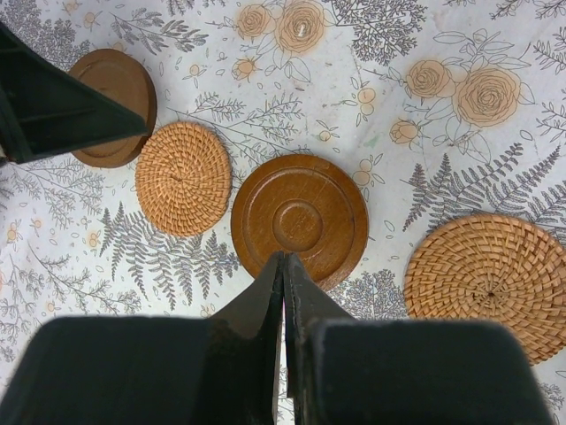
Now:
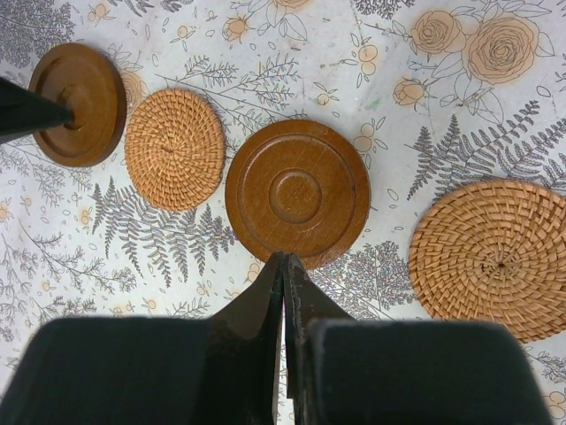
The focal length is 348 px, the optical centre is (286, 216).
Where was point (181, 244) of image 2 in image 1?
[187, 268]
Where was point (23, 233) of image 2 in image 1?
[31, 254]
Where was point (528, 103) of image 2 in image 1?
[512, 145]
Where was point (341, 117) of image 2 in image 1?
[342, 152]
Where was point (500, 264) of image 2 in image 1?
[489, 293]
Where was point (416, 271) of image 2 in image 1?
[411, 298]
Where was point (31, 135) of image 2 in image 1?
[46, 160]
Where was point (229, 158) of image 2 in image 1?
[235, 187]
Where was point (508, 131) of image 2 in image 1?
[495, 170]
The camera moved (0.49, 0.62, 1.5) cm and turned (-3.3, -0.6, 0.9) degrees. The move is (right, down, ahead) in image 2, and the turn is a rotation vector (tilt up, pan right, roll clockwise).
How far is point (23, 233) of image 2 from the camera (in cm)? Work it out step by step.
In image 1: (31, 254)
Lens distortion: small
Without the rotation = (31, 254) rotated by (3.3, 0.6, -0.9) degrees = (38, 238)
Parallax in x = 38 - 23 = 15 px
Pixels from centre = 38 - 286 = -248 px
Depth = (focal length × move right - pixels from centre × move ahead) / parallax = (348 × 0.49 - (-248) × 1.5) / 15 = (170.52 - (-372)) / 15 = 542.52 / 15 = 36.2 cm
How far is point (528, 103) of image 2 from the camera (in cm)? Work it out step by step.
In image 1: (512, 145)
Lens distortion: small
Without the rotation = (512, 145) rotated by (3.3, 0.6, -0.9) degrees = (519, 120)
Parallax in y = 120 - 103 = 17 px
Pixels from centre = 120 - 216 = -96 px
Depth = (focal length × move down - pixels from centre × move ahead) / parallax = (348 × 0.62 - (-96) × 1.5) / 17 = (215.76 - (-144)) / 17 = 359.76 / 17 = 21.2 cm
